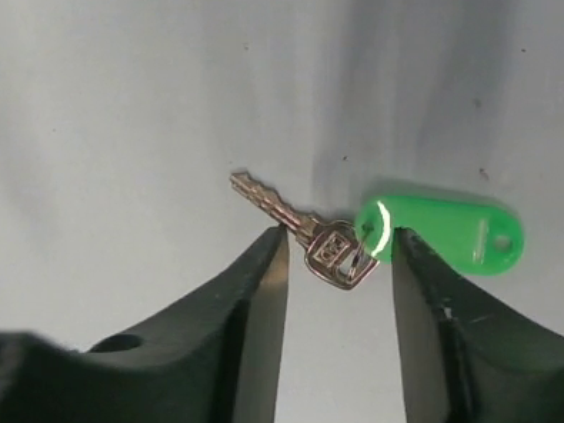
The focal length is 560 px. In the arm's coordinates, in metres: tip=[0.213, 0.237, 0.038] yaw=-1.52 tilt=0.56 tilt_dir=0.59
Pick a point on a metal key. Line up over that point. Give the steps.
Metal key: pixel (336, 257)
Spot straight below the gripper: (365, 202)
Offset right in the picture ≈ -0.009 m
Offset up in the picture ≈ -0.022 m
Picture right, in the arm's axes = (cos(yaw), sin(yaw)) = (cos(-1.52), sin(-1.52)) = (0.051, -0.999)
Picture up, in the arm's axes = (-sin(yaw), cos(yaw)) = (0.999, 0.051)
Move = offset right · picture right + offset up · picture up = -0.009 · (0.051, -0.999) + (-0.022) · (0.999, 0.051) = (-0.022, 0.008) m
Target = tip + move = (0.213, 0.237) + (-0.022, 0.008) = (0.191, 0.245) m
Distance to move = √((-0.022)² + 0.008²) = 0.023 m
Lined up before moving (within 0.02 m)? 0.023 ≥ 0.02, so no
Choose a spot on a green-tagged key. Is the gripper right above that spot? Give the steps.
Green-tagged key: pixel (476, 237)
Spot straight below the gripper: (365, 202)
Offset right in the picture ≈ 0.034 m
Offset up in the picture ≈ -0.007 m
Picture right, in the arm's axes = (cos(yaw), sin(yaw)) = (cos(-1.52), sin(-1.52)) = (0.051, -0.999)
Picture up, in the arm's axes = (-sin(yaw), cos(yaw)) = (0.999, 0.051)
Move = offset right · picture right + offset up · picture up = 0.034 · (0.051, -0.999) + (-0.007) · (0.999, 0.051) = (-0.005, -0.034) m
Target = tip + move = (0.213, 0.237) + (-0.005, -0.034) = (0.208, 0.203) m
Distance to move = √((-0.005)² + (-0.034)²) = 0.034 m
Lined up (within 0.02 m)? 0.034 ≥ 0.02, so no
